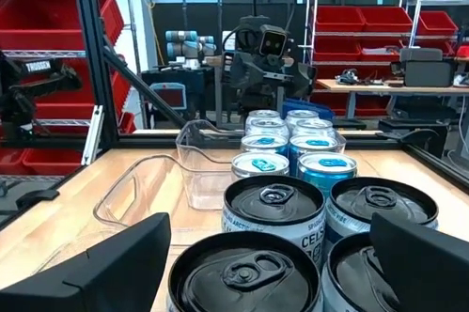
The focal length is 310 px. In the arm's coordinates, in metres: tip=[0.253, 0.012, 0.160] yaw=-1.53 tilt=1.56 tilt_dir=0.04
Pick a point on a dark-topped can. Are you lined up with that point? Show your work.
Dark-topped can: at (245, 292)
Spot straight below the gripper: (270, 276)
Gap right in the picture: about -0.009 m
Gap up in the picture: about -0.006 m
Picture right, in the arm's axes = (cos(yaw), sin(yaw)) = (cos(-1.53), sin(-1.53)) = (0.041, -0.999)
Picture up, in the arm's axes = (-sin(yaw), cos(yaw)) = (0.999, 0.041)
Move = gap right * picture right + gap up * picture up = -0.009 * (0.041, -0.999) + (-0.006) * (0.999, 0.041) = (-0.006, 0.009) m
New position = tip + move = (0.253, 0.012) + (-0.006, 0.009) = (0.247, 0.021) m
Distance to move = sqrt((-0.006)^2 + 0.009^2) = 0.011 m
Lined up (within 0.02 m)? 0.011 < 0.02, so yes
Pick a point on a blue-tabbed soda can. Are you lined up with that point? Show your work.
Blue-tabbed soda can: at (306, 144)
Spot straight below the gripper: (270, 276)
Gap right in the picture: about 0.058 m
Gap up in the picture: about 0.226 m
Picture right, in the arm's axes = (cos(yaw), sin(yaw)) = (cos(-1.53), sin(-1.53)) = (0.041, -0.999)
Picture up, in the arm's axes = (-sin(yaw), cos(yaw)) = (0.999, 0.041)
Move = gap right * picture right + gap up * picture up = 0.058 * (0.041, -0.999) + 0.226 * (0.999, 0.041) = (0.228, -0.049) m
New position = tip + move = (0.253, 0.012) + (0.228, -0.049) = (0.481, -0.037) m
Distance to move = sqrt(0.228^2 + (-0.049)^2) = 0.233 m
Lined up (within 0.02 m)? 0.233 >= 0.02, so no
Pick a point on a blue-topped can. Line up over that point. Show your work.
Blue-topped can: at (271, 144)
Spot straight below the gripper: (270, 276)
Gap right in the picture: about 0.019 m
Gap up in the picture: about 0.229 m
Picture right, in the arm's axes = (cos(yaw), sin(yaw)) = (cos(-1.53), sin(-1.53)) = (0.041, -0.999)
Picture up, in the arm's axes = (-sin(yaw), cos(yaw)) = (0.999, 0.041)
Move = gap right * picture right + gap up * picture up = 0.019 * (0.041, -0.999) + 0.229 * (0.999, 0.041) = (0.230, -0.010) m
New position = tip + move = (0.253, 0.012) + (0.230, -0.010) = (0.483, 0.002) m
Distance to move = sqrt(0.230^2 + (-0.010)^2) = 0.230 m
Lined up before the move (within 0.02 m)? 0.230 >= 0.02, so no
